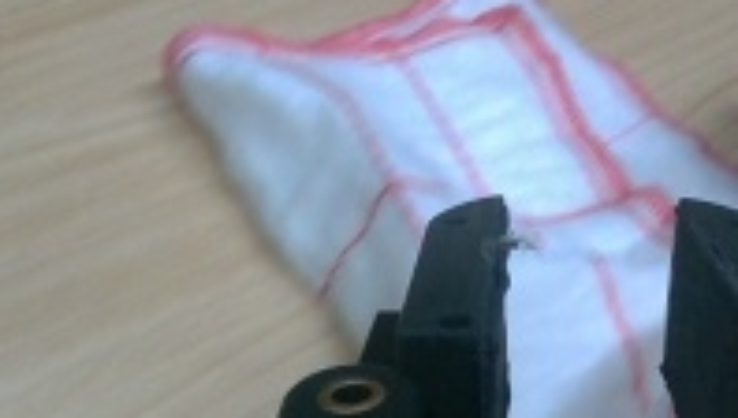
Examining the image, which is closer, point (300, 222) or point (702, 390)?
point (702, 390)

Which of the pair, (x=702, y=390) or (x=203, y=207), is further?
(x=203, y=207)

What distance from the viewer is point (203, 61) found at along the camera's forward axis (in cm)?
26.2

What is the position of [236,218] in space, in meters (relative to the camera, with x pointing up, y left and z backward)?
(-0.003, 0.036, -0.239)

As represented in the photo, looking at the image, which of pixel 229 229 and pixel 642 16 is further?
pixel 642 16

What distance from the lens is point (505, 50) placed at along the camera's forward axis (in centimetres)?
27.6

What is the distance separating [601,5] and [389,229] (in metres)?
0.153

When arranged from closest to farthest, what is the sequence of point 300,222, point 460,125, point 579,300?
point 579,300
point 300,222
point 460,125

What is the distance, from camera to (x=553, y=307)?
203 mm

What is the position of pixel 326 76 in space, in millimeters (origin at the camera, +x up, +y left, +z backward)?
(41, 12, -258)

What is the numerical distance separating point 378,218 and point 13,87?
124mm

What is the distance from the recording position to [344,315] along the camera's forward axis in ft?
0.715

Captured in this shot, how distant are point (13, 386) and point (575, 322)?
0.135 meters

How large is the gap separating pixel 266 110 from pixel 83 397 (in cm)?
9.3

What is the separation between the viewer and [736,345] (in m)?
0.076

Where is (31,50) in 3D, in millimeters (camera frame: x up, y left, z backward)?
(49, 104, -279)

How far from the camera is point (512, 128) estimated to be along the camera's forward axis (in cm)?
25.3

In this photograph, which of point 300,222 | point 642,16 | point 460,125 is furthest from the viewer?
point 642,16

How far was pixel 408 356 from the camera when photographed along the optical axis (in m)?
0.077

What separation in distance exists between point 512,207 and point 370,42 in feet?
0.283

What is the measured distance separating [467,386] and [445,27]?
221 mm

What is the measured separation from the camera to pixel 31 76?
27.1 cm

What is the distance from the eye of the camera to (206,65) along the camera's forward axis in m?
0.261
